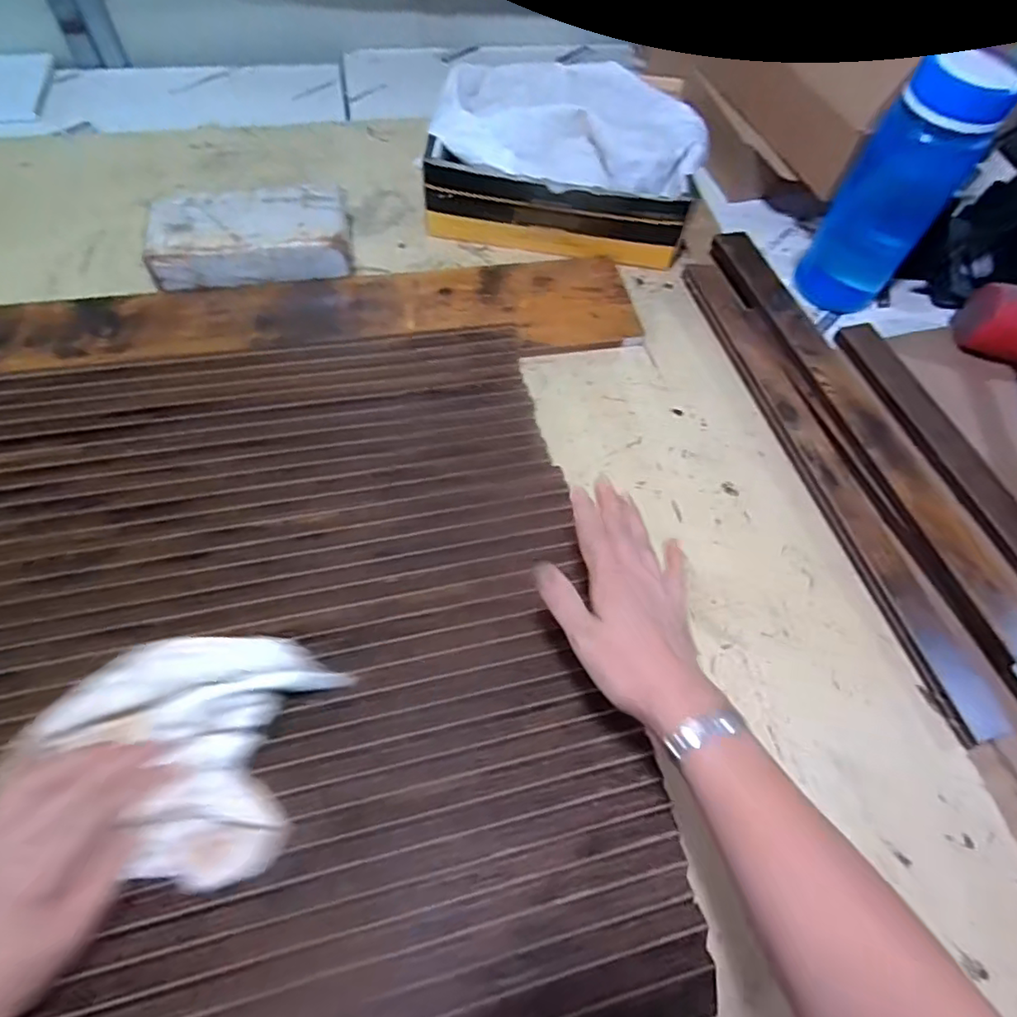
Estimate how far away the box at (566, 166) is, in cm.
73.4
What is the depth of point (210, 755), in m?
0.380
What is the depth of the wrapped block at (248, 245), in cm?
66.9
